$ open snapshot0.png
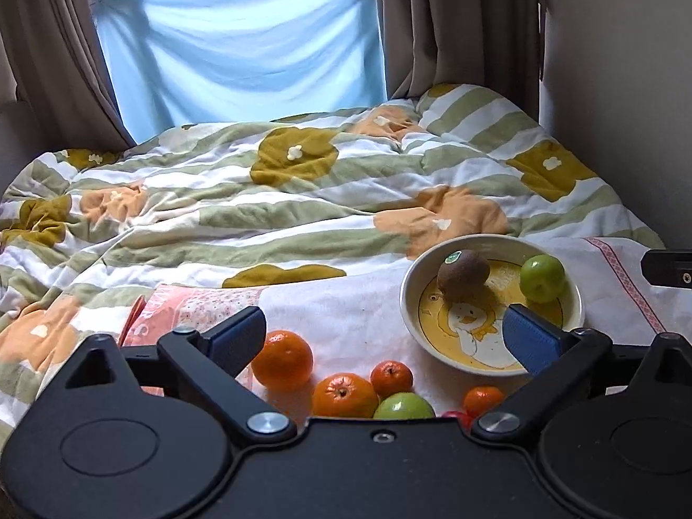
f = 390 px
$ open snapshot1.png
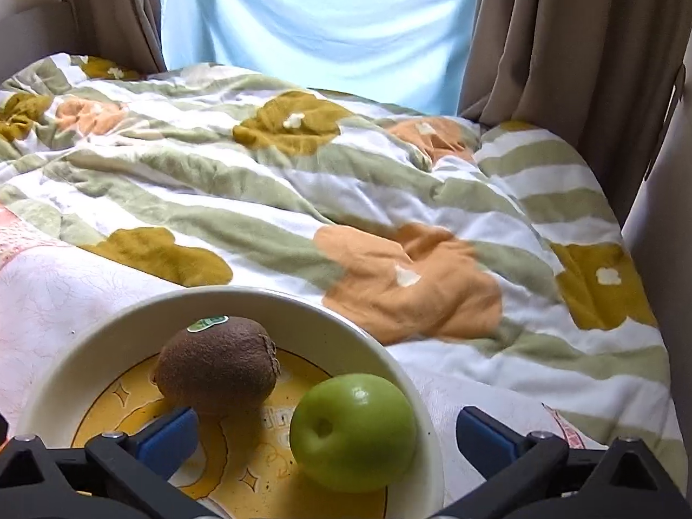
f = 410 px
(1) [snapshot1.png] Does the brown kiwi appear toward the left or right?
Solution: Left
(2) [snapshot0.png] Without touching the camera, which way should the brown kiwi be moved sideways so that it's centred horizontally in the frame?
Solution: Left
